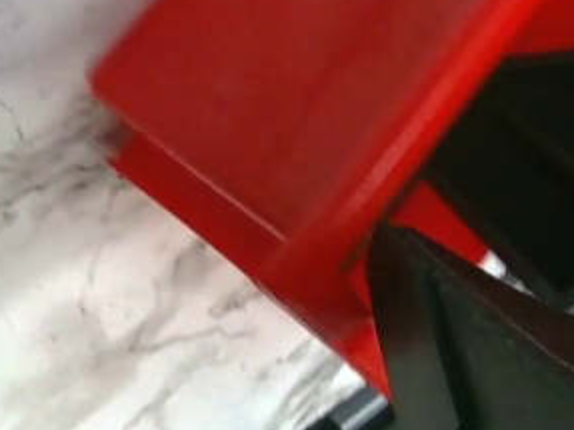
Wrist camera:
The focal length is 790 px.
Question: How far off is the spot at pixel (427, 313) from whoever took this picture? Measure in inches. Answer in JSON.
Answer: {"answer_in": 4.8}

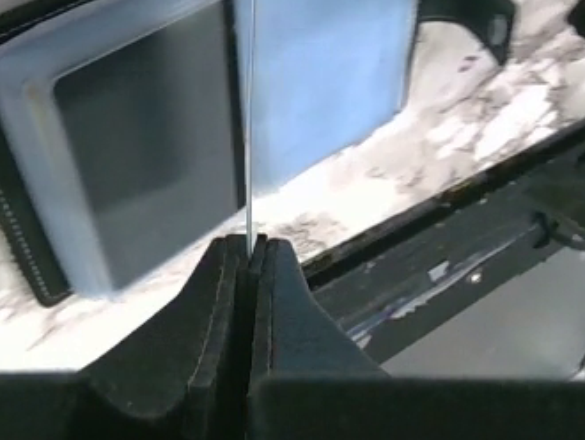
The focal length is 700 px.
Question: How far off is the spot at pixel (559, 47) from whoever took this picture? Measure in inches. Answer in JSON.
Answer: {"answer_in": 13.5}

